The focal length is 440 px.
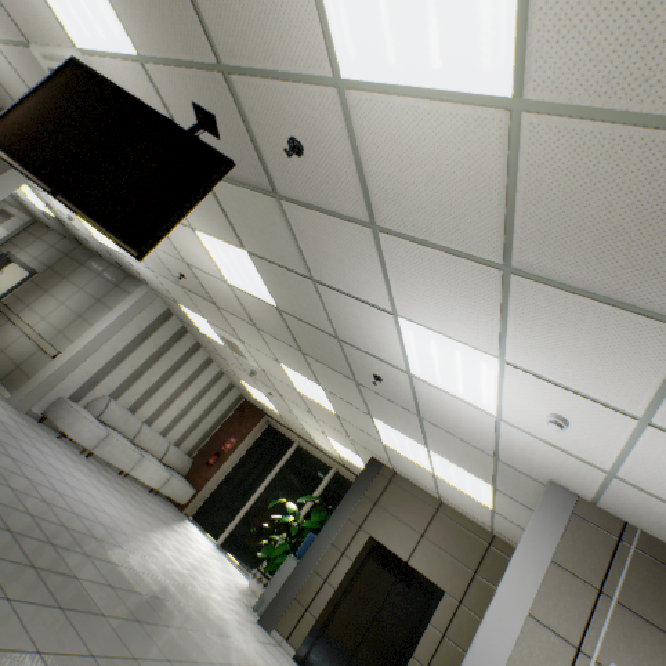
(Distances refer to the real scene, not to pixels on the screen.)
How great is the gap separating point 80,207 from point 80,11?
73.8 inches

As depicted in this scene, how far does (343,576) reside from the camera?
7631 mm

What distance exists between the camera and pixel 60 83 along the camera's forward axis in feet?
10.3

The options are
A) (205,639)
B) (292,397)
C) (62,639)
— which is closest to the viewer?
(62,639)

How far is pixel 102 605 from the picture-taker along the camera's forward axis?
418 centimetres

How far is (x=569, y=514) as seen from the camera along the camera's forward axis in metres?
4.13

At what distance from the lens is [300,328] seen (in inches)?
226

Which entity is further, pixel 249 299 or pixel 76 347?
pixel 76 347

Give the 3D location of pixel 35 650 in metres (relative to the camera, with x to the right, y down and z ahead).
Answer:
(-1.84, 1.97, 3.00)

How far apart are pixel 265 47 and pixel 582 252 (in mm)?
2081

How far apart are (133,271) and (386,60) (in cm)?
904

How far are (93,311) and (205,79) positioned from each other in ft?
26.9

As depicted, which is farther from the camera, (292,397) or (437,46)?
(292,397)

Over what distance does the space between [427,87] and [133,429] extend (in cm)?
1067

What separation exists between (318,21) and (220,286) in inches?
190

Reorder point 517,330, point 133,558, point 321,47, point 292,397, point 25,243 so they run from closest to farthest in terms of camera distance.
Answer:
point 321,47
point 517,330
point 133,558
point 292,397
point 25,243

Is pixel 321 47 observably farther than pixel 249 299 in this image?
No

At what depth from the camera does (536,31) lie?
5.09ft

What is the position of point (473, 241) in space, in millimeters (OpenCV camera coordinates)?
(850, -555, 2577)

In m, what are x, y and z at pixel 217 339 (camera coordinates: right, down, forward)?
(-2.41, 0.11, 9.66)

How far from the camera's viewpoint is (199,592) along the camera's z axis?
22.1ft

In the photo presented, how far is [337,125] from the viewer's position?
8.51ft

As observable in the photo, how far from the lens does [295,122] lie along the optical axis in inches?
111
